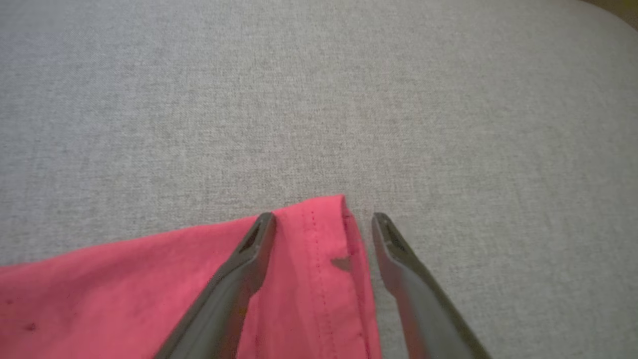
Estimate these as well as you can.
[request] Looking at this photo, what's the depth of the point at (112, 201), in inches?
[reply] I'd say 4.7 in.
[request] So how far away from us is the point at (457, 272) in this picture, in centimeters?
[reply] 12.8 cm, roughly.
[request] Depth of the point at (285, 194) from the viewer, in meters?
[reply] About 0.131 m.
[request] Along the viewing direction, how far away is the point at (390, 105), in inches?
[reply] I'd say 6.1 in.
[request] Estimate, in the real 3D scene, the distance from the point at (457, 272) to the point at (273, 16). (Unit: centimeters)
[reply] It comes to 20.0 cm.
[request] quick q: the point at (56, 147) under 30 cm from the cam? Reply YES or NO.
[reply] YES
